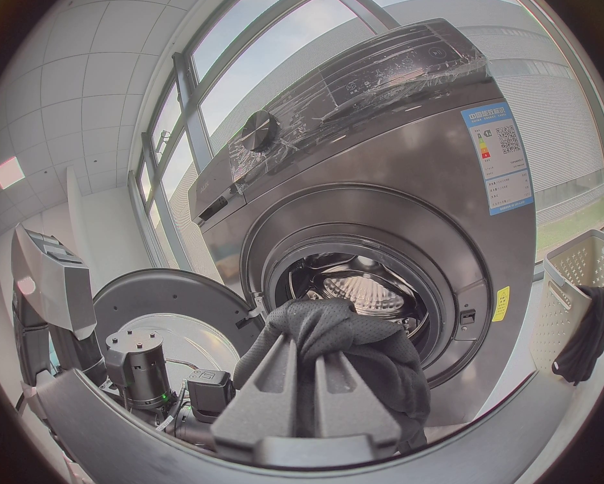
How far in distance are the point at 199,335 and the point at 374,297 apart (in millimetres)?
526

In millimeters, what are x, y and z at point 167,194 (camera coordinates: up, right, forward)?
(685, -1940, 1974)

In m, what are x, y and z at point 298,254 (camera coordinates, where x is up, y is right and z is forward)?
(-0.020, -0.005, 0.260)

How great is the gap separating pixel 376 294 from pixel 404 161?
1.621 ft

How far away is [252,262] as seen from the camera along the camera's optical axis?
0.33 meters

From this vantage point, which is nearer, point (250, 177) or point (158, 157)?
point (250, 177)

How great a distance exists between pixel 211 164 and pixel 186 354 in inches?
14.88

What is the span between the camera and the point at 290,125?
0.18 meters

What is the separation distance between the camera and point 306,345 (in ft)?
0.21

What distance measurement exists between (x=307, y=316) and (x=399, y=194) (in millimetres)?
160

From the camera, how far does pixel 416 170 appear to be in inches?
5.65

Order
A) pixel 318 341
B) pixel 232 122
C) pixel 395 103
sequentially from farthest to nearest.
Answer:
pixel 232 122 → pixel 395 103 → pixel 318 341

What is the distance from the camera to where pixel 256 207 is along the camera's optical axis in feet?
0.87

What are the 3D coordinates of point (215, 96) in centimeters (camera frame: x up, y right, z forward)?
(125.9, -75.2, 106.3)

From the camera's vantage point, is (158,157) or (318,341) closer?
(318,341)

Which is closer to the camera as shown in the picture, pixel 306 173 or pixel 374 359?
pixel 374 359

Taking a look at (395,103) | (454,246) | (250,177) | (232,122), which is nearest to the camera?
(395,103)

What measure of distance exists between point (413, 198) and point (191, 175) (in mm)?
1935

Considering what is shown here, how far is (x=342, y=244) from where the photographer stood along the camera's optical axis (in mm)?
219

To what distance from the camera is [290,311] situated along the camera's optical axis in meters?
0.08

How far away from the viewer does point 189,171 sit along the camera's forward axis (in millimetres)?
1497

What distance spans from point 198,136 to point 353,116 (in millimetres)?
1582

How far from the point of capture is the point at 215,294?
30.9 centimetres
